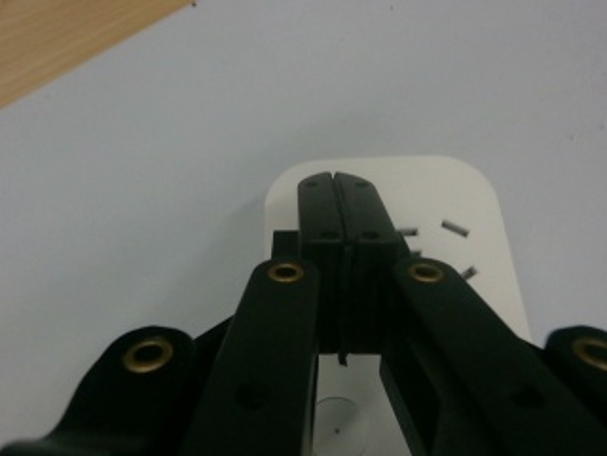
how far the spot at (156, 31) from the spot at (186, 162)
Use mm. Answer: 78 mm.
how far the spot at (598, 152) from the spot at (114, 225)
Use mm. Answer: 193 mm.
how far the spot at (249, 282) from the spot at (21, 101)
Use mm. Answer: 168 mm.
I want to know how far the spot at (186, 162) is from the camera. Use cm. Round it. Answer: 16 cm.
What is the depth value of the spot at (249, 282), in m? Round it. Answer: 0.07 m.
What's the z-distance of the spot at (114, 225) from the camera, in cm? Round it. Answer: 15 cm.
